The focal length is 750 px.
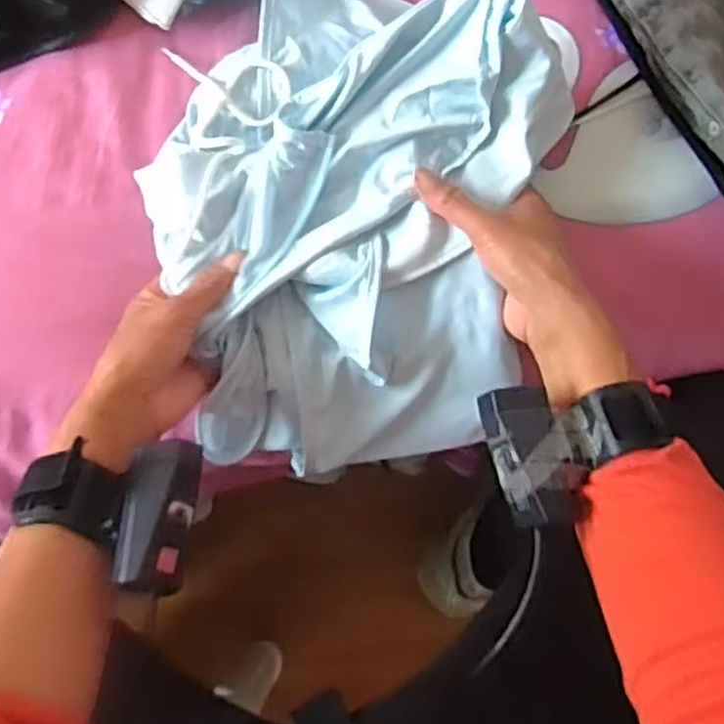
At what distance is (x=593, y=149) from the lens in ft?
1.69

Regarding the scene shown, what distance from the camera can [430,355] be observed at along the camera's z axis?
48.4 centimetres

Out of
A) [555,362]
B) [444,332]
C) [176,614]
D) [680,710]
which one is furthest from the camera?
[176,614]

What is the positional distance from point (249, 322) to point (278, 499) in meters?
0.55

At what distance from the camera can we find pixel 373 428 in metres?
0.50

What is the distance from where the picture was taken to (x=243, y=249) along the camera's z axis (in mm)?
478

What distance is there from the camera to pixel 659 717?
0.37 metres

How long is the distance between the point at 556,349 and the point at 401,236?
0.389 feet

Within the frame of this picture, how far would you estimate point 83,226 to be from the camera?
50.4 cm

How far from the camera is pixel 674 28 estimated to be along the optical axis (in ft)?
1.54

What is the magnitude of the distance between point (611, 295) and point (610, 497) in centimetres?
17.8

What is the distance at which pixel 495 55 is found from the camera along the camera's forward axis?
0.44 m

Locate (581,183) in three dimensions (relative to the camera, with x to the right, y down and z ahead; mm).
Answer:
(155, -129, 515)

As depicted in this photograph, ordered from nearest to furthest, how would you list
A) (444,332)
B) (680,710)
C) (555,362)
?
1. (680,710)
2. (555,362)
3. (444,332)

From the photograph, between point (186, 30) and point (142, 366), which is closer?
point (142, 366)

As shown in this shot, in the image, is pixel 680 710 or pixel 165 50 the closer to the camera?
pixel 680 710

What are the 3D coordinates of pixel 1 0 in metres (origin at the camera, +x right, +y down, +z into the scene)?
(-0.252, -0.253, 0.482)

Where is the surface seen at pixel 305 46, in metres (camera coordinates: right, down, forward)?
(-0.039, -0.221, 0.490)

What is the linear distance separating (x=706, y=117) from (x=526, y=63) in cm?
12.9

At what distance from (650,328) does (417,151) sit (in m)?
0.20

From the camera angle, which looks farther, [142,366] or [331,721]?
[331,721]

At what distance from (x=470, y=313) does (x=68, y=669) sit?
281 millimetres

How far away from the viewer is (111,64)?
514mm
